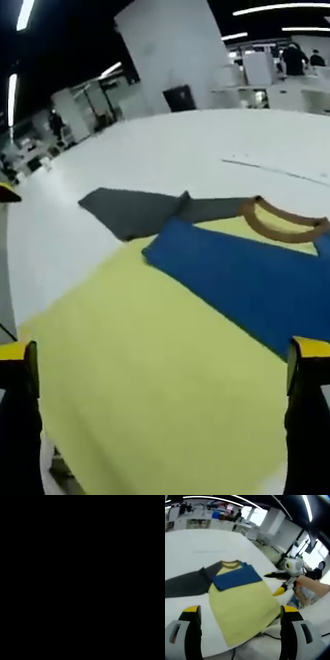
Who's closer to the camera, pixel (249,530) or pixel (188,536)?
Pixel (188,536) sits closer.
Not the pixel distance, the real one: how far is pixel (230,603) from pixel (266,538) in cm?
Around 351.6 centimeters.
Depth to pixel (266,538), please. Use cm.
That's 302.9 centimeters.
